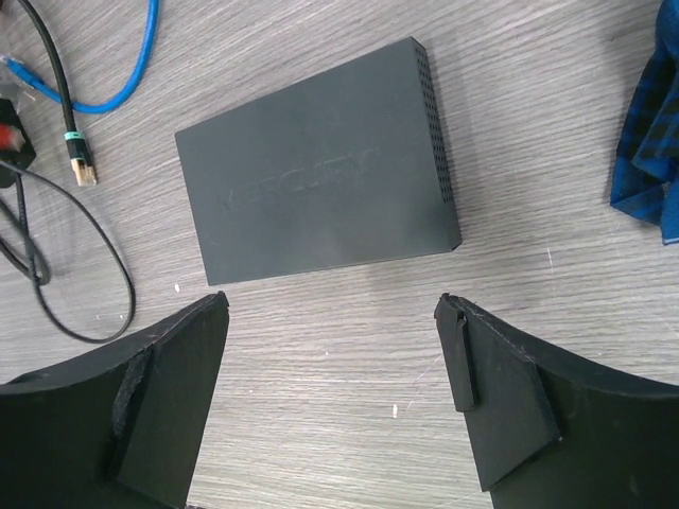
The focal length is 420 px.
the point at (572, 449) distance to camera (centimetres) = 6.8
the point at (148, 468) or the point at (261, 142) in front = point at (148, 468)
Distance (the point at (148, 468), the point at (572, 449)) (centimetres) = 8.5
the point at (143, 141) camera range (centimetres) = 30.8
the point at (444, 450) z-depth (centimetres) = 23.7
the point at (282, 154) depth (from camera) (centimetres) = 22.5
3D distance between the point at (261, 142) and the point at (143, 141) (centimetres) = 13.1
